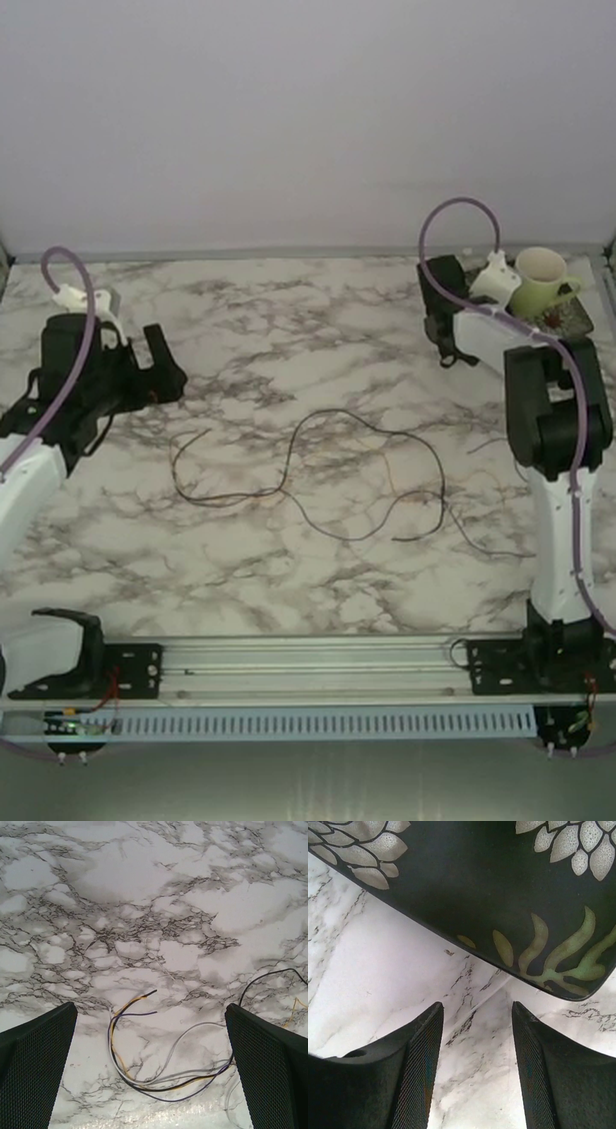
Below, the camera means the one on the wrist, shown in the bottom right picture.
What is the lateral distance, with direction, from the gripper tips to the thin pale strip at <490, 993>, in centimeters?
Right: 1.1 centimeters

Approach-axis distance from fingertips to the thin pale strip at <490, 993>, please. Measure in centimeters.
About 1.0 centimeters

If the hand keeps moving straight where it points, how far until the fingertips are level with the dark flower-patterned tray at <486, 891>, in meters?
About 0.045 meters

